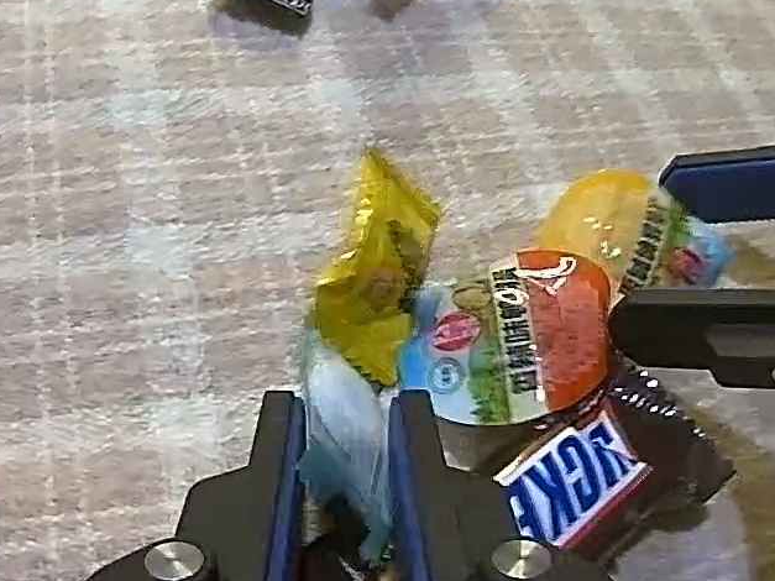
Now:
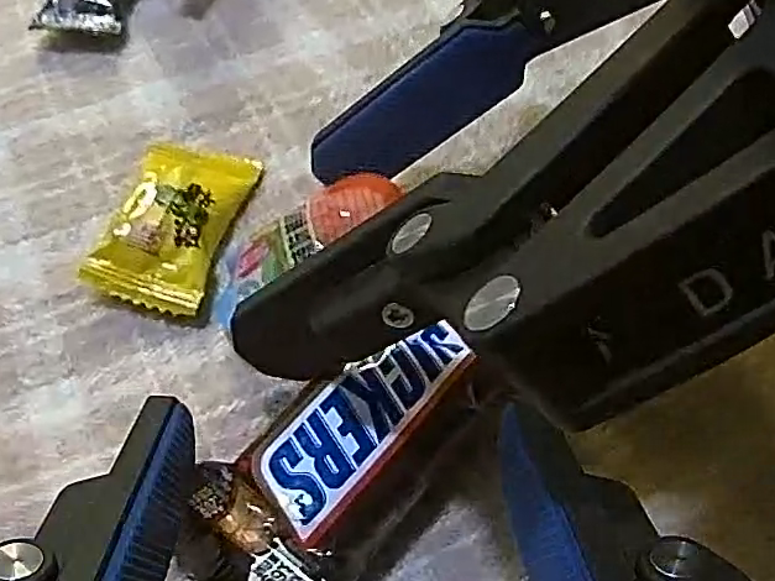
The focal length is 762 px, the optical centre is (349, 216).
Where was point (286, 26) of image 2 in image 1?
[475, 56]
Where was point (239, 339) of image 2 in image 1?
moved
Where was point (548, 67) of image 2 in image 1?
hidden
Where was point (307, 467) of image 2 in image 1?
moved
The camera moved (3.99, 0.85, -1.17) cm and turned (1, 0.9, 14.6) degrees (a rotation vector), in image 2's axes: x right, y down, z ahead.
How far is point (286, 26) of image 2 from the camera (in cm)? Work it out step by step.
Match in image 1: (475, 56)
Lens distortion: small
With the camera's turn undone = (475, 56) rotated by (-1, -0.9, -14.6) degrees = (420, 45)
Disparity in x = 420 - 286 = 134 px
Pixels from centre = 420 - 349 = 71 px
Depth = (focal length × move right - pixels from centre × move ahead) / disparity = (762 × 3.99 - 71 × (-1.17)) / 134 = (3040.38 - (-83.07)) / 134 = 3123.45 / 134 = 23.3 cm
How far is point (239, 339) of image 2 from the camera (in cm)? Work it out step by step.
Match in image 1: it moved, so can't triangulate
Depth ≈ 13.1 cm
